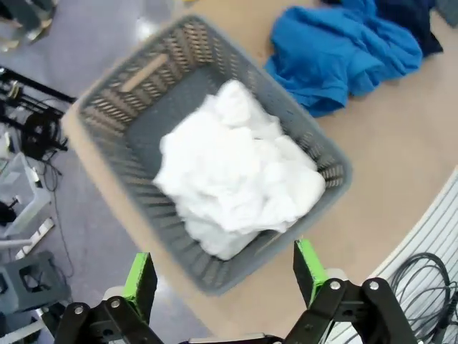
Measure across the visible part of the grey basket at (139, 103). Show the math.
Actual size ≈ 21.7 cm
Edges: (139, 210), (282, 88)
Apparent size = √((282 - 139)² + (210 - 88)²) = 188 px
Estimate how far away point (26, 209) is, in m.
1.26
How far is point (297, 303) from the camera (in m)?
0.37
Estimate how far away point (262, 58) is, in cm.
41.8
